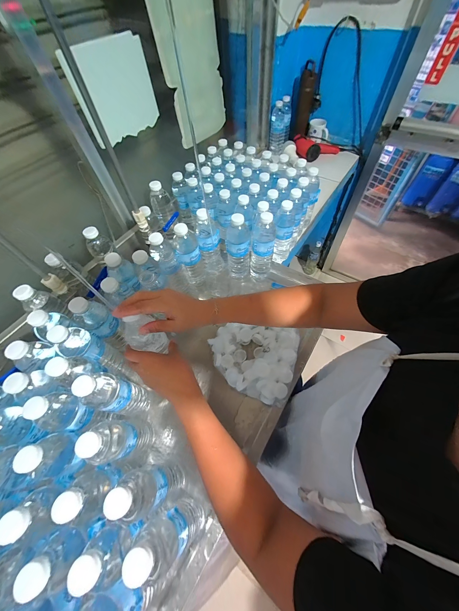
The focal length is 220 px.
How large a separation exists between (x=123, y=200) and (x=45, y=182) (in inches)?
10.99

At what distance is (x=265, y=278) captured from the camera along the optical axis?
26.40 inches

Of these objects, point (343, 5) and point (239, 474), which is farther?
point (343, 5)

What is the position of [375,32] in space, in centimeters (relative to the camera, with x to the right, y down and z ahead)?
(53.2, -99.0, 77.4)

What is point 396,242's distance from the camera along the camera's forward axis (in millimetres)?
1944

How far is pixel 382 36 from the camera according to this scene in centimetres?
76.7

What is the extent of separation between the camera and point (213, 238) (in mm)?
600

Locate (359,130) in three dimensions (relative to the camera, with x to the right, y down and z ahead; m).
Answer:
(0.605, -0.813, 1.003)

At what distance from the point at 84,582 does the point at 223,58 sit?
1.669 m

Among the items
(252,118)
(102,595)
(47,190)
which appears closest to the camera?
(102,595)

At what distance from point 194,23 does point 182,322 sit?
31.21 inches

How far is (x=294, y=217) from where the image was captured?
66.2 centimetres

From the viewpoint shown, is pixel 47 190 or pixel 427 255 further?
pixel 427 255

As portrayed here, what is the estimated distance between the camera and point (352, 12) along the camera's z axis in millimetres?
761

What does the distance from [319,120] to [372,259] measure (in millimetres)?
1249

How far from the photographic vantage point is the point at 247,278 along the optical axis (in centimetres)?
68.7

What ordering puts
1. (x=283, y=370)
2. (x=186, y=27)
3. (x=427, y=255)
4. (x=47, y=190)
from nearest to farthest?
(x=283, y=370), (x=186, y=27), (x=47, y=190), (x=427, y=255)

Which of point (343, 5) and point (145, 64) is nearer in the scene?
point (145, 64)

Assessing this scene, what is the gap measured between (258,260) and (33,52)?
1.955 ft

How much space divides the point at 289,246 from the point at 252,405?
0.526 metres

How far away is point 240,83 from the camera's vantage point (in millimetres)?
996

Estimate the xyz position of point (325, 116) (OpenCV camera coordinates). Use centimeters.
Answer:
(45.8, -89.2, 102.4)

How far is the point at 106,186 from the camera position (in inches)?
23.35
